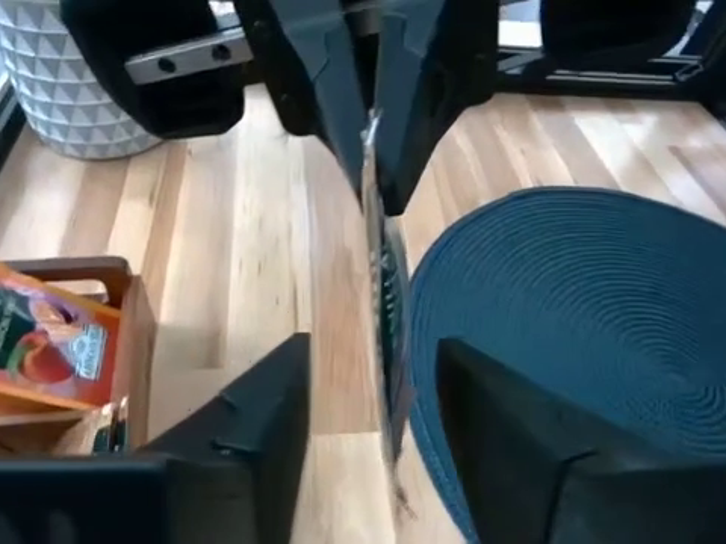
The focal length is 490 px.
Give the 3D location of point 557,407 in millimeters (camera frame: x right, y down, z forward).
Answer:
(29, 20, 74)

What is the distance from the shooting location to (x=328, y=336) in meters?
0.32

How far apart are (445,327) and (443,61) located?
0.22m

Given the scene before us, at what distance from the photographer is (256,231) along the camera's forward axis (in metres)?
0.37

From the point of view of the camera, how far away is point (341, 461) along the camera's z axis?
0.888 ft

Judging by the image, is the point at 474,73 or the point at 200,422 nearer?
the point at 200,422

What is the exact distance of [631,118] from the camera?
56.2 centimetres

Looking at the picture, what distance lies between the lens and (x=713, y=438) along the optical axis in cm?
31.3

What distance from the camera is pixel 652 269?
0.40 m

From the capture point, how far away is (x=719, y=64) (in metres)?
0.56

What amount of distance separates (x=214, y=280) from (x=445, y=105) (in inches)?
9.30

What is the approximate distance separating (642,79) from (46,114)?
2.045 feet

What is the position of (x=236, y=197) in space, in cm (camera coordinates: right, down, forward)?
(-10.3, -6.1, 39.3)

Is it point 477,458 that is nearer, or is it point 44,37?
point 477,458

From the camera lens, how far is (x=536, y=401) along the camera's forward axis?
76mm

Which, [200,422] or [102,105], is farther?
[102,105]

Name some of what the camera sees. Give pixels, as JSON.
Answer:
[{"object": "sachet", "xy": [380, 302]}]

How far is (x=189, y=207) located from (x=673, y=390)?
368 mm
